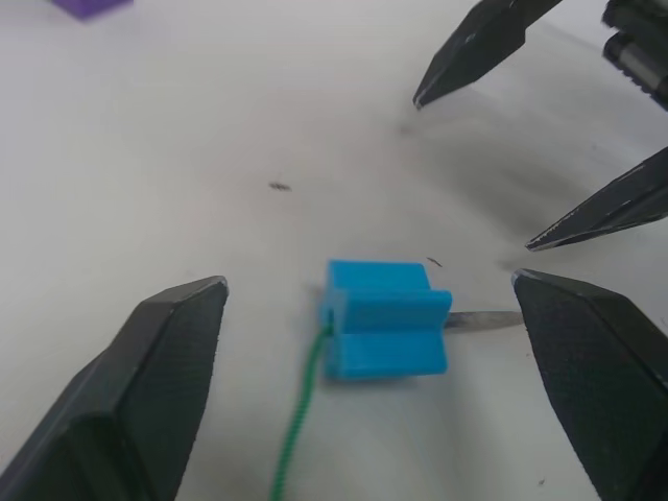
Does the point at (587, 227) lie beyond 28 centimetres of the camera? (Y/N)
N.

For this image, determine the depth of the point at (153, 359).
6.2 centimetres.

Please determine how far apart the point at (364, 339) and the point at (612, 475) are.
5.4 centimetres.

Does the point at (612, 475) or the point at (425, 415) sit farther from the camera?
The point at (425, 415).

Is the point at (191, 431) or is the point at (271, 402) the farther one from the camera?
The point at (271, 402).

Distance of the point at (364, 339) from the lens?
10.2 centimetres.

